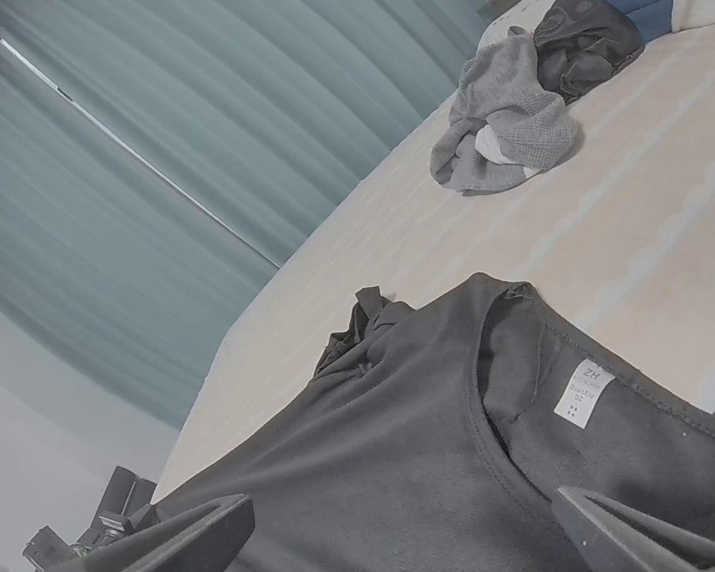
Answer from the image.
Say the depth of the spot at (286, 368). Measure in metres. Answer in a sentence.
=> Its depth is about 0.481 m.
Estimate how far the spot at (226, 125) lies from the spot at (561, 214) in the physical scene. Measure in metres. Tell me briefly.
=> Around 1.532 m, point to point.
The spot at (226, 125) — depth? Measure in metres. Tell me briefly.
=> Looks like 1.388 m.
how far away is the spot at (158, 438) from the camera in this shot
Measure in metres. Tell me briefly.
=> Looks like 2.065 m.
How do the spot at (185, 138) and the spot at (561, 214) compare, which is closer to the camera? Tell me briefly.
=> The spot at (561, 214), I think.
